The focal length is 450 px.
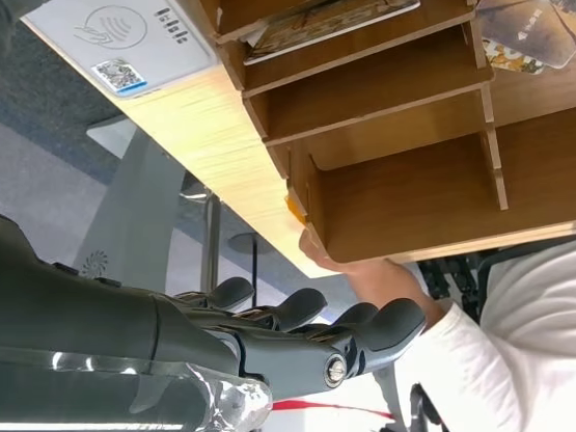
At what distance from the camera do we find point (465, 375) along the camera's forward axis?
68.9cm

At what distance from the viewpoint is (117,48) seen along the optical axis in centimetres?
24.8

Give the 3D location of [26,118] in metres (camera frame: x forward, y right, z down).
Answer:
(1.539, -0.909, -0.338)

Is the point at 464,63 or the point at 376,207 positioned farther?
the point at 376,207

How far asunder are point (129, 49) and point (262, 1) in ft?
0.346

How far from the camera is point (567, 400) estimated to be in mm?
688

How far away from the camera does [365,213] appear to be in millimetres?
251

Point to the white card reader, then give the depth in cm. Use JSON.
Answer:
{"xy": [121, 39], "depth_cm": 24.3}

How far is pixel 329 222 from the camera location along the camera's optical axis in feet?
0.849

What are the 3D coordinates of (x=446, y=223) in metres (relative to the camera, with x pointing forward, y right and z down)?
(0.229, 0.082, 0.004)

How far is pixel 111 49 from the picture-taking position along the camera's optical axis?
24.8cm

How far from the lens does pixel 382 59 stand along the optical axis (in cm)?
19.9

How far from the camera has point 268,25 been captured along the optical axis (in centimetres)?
17.6

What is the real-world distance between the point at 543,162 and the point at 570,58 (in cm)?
5.0

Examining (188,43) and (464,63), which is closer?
(464,63)

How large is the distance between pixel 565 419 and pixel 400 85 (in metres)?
0.729
